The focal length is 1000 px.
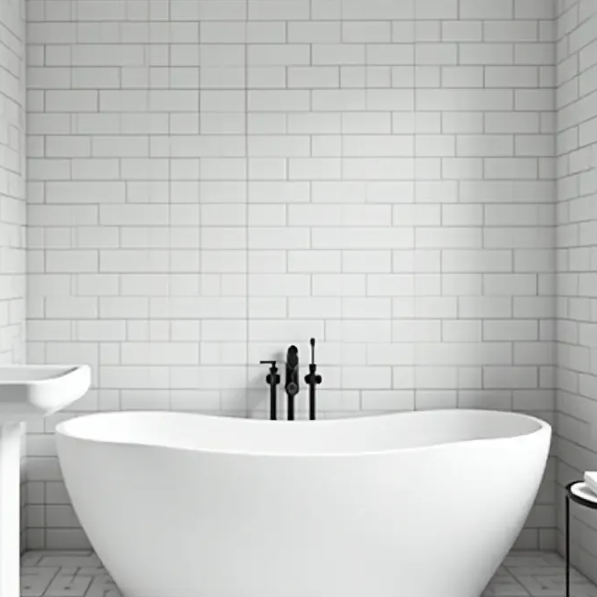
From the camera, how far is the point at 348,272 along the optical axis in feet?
16.1

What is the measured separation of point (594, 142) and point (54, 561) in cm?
311

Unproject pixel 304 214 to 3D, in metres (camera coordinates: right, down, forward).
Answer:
(0.03, -0.41, 4.88)

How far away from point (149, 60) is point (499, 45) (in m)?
1.71

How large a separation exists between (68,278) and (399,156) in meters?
1.73

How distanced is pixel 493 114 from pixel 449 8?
0.56 m

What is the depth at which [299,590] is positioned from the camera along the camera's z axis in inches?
146

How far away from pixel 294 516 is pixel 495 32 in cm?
266

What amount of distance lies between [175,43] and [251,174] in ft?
2.43

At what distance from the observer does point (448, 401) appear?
16.1ft

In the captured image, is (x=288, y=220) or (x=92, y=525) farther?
(x=288, y=220)

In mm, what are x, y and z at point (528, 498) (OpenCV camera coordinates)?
(901, 786, 3927)

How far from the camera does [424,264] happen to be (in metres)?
4.91

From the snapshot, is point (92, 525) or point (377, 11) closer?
point (92, 525)

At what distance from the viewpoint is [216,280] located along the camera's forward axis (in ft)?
16.0

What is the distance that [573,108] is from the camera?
4660 millimetres

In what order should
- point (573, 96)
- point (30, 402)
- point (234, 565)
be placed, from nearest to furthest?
1. point (30, 402)
2. point (234, 565)
3. point (573, 96)

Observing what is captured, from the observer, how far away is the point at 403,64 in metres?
4.89

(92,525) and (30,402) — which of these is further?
(92,525)

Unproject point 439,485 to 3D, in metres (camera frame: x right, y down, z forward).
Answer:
(0.51, 0.68, 3.65)

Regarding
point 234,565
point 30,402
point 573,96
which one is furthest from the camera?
point 573,96

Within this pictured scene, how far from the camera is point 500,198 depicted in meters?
4.92

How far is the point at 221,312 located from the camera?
487 cm
